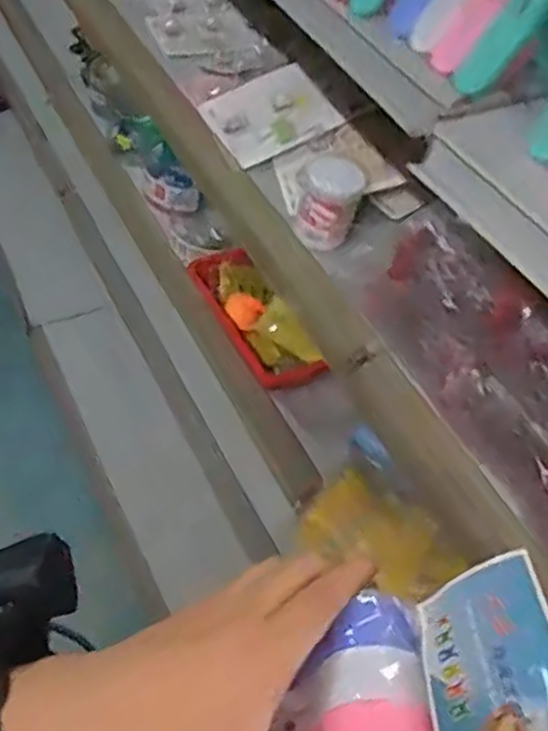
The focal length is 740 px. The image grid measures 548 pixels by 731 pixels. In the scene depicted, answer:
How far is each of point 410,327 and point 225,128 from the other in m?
0.323

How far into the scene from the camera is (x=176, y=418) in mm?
1936

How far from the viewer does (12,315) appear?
1792 millimetres

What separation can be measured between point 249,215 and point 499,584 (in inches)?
23.71

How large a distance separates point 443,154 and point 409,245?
0.084 m

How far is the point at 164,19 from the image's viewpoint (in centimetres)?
98.0

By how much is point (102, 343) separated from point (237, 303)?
996 millimetres

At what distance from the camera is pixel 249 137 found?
2.643ft

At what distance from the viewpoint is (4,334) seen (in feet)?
5.905

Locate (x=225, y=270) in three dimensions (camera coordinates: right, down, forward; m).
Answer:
(-0.069, -0.125, 0.966)

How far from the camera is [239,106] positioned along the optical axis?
0.815m

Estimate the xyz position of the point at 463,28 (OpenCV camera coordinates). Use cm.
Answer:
(11.3, -20.7, 47.3)

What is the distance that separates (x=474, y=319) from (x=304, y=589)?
0.940 feet

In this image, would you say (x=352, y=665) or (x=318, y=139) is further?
(x=318, y=139)

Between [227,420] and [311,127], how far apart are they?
1.119 metres

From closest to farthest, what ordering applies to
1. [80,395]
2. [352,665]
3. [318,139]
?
[352,665] < [318,139] < [80,395]

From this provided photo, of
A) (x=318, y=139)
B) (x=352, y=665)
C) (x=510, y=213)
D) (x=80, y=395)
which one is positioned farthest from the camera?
(x=80, y=395)

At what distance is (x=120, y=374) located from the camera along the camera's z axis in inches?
74.48

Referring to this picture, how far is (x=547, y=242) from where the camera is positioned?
0.475 meters

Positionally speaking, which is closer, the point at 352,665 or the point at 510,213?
the point at 352,665

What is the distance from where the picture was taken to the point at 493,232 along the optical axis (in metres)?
0.484

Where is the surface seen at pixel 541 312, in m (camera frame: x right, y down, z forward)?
(0.164, -0.033, 0.483)
